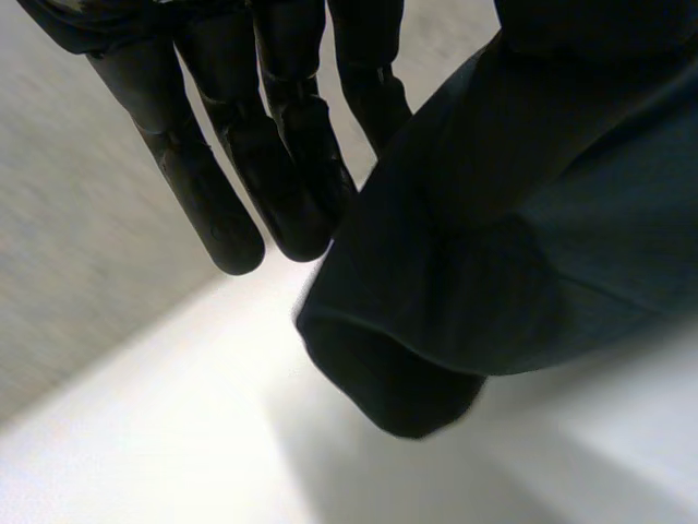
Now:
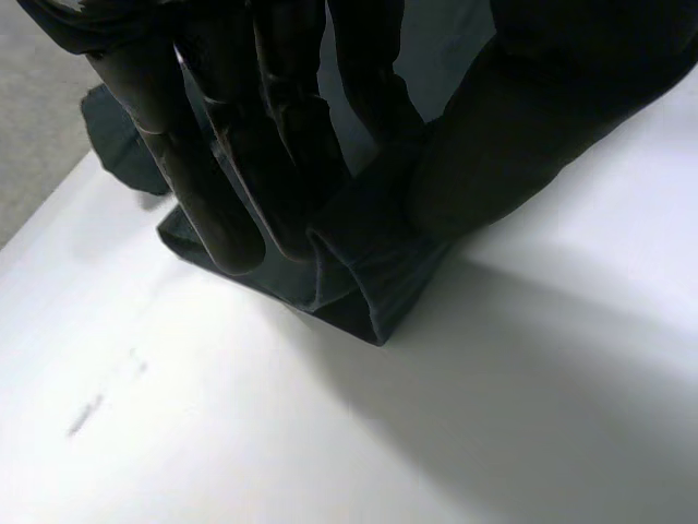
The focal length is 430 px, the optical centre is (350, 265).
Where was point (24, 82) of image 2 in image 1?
[141, 209]
